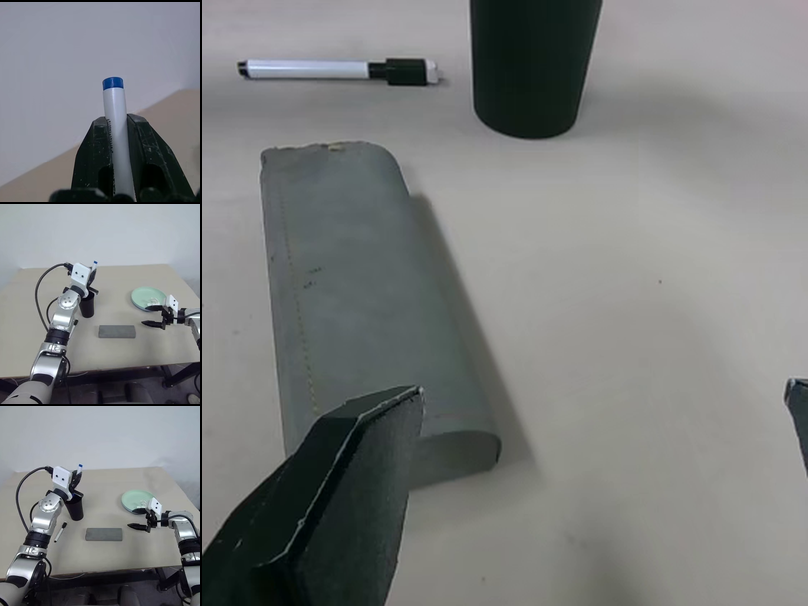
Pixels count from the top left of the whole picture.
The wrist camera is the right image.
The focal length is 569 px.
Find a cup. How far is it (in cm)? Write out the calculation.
Position in the image: (534, 65)
Edges: (472, 69), (587, 69)
Span in pixels = 587 - 472 = 115 px
Physical span: about 5.8 cm
Depth = focal length * physical span / span in pixels = 569 * 5.8 / 115 = 28.7 cm
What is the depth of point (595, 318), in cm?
22.4
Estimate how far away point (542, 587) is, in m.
0.157
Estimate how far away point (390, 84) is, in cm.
32.0
